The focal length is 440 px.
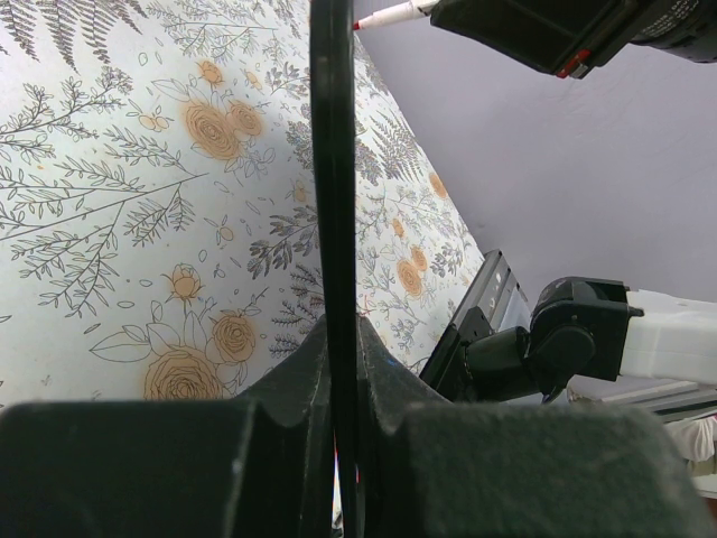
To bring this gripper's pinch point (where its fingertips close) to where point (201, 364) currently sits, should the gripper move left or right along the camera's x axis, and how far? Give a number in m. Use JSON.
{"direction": "left", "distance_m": 0.071}

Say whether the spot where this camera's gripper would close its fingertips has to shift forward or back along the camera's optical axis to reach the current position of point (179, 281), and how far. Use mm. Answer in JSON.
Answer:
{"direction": "forward", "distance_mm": 75}

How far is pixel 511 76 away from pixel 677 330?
39.6 centimetres

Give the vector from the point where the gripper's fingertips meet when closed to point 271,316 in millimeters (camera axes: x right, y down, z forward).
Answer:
(-45, 8, 115)

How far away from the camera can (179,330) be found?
214 mm

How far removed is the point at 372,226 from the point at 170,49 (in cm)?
21.1

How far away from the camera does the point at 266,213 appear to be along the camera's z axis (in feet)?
0.977

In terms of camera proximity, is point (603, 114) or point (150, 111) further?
point (603, 114)

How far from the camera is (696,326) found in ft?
1.029

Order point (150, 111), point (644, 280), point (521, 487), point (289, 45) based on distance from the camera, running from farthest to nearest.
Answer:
1. point (644, 280)
2. point (289, 45)
3. point (150, 111)
4. point (521, 487)

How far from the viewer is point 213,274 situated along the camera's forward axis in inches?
9.57

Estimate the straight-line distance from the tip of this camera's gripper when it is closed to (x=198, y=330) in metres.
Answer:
0.105

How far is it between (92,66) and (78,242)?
10.9cm

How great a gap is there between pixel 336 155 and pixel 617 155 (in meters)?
0.619

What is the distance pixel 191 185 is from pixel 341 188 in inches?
8.53

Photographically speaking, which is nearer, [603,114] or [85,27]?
[85,27]

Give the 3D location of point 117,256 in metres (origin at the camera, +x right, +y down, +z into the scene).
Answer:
(-0.109, -0.008, 0.204)

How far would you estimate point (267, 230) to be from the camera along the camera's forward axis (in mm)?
291

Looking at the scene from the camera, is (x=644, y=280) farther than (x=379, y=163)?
Yes

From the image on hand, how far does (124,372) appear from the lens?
186mm

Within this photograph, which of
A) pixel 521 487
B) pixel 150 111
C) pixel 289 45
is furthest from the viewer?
pixel 289 45

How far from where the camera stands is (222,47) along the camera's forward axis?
33.7cm

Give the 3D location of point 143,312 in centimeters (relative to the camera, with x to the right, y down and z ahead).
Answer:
(-9.6, 1.8, 20.3)

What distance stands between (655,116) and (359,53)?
1.226 ft

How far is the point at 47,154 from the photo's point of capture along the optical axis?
0.648 ft

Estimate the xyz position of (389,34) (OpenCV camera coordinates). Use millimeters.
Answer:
(56, -340, 621)

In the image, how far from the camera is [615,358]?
33.6cm
